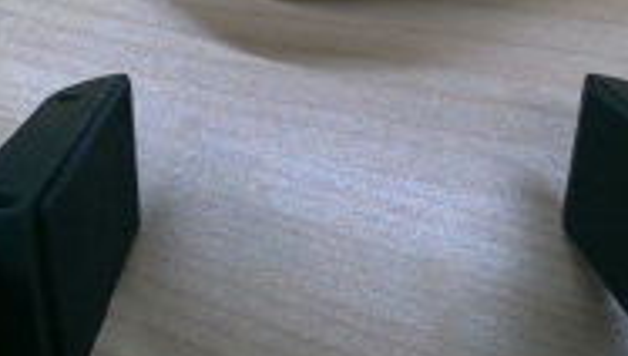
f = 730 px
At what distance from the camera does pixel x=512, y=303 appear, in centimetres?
About 10.6 centimetres.

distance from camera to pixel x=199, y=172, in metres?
About 0.112 metres.

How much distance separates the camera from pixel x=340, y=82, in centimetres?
About 11.8 centimetres.

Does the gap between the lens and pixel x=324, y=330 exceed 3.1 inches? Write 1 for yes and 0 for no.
1

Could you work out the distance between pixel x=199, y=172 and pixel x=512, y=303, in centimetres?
About 4.9 centimetres.

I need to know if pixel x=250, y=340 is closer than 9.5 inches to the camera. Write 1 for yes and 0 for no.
1

